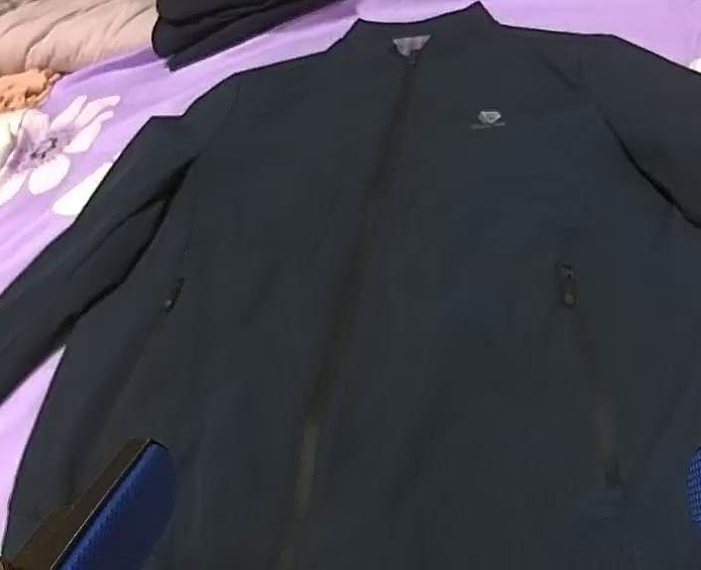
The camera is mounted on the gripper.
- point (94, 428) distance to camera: 0.373 m.
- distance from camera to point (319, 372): 0.350 m.
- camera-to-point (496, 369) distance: 0.311 m.
